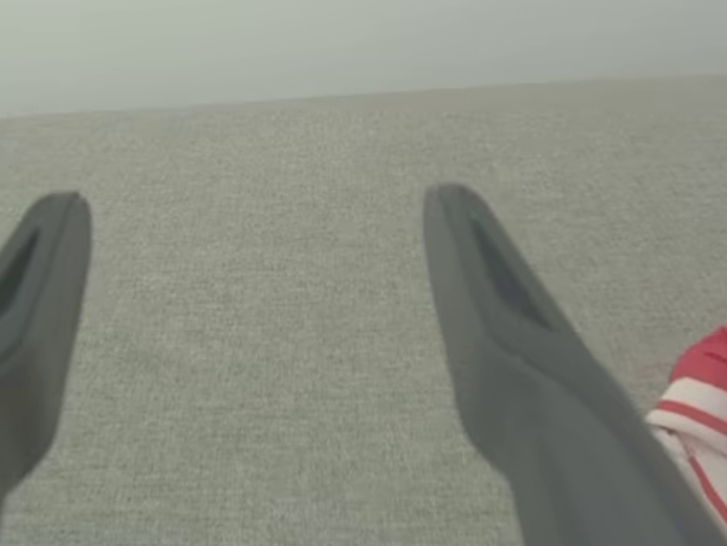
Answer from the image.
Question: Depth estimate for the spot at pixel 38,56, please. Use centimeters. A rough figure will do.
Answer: 71 cm

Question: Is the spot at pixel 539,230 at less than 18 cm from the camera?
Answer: no

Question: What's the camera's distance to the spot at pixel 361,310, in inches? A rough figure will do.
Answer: 13 in

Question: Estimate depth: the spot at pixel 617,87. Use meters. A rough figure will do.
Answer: 0.49 m

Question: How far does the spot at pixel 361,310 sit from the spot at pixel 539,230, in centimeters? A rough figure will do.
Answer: 9 cm

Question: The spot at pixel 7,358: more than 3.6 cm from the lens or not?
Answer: yes

